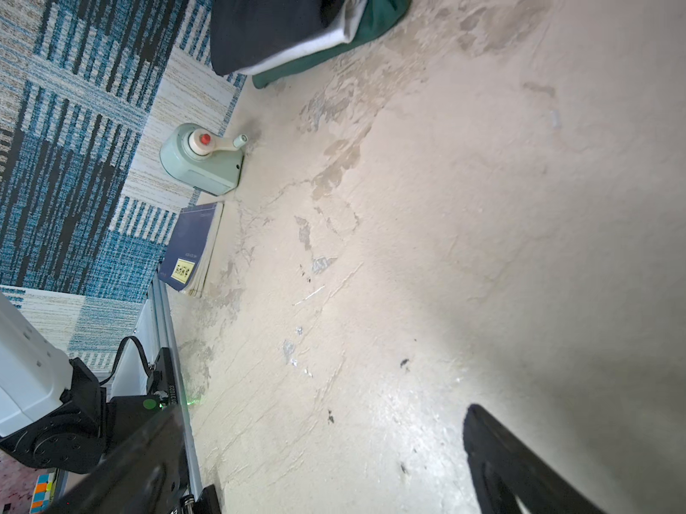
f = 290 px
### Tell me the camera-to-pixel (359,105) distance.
241 millimeters.

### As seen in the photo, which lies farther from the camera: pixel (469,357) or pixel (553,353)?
I'd go with pixel (469,357).

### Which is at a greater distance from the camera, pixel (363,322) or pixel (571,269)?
Pixel (363,322) is deeper.

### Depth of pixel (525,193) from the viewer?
Around 142 millimeters.

